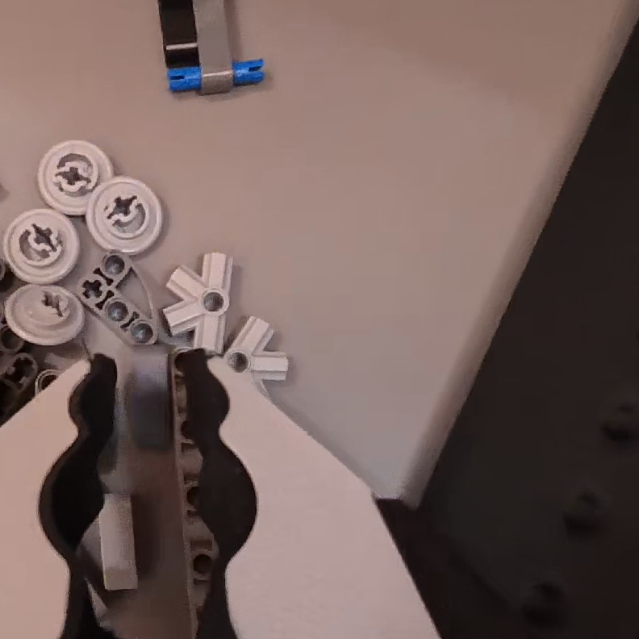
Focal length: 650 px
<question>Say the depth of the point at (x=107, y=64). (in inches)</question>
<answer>Approximately 6.8 in</answer>
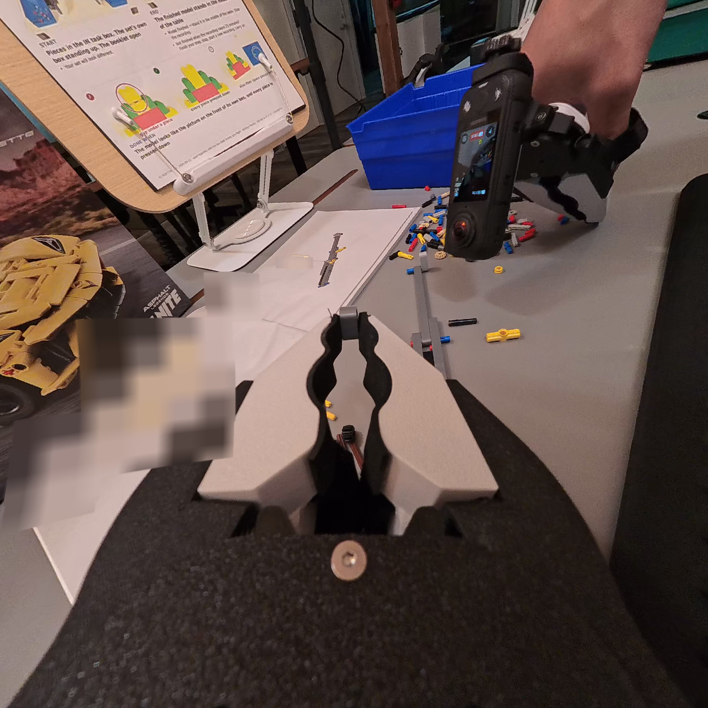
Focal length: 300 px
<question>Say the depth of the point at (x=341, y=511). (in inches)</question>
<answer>Approximately 7.4 in</answer>
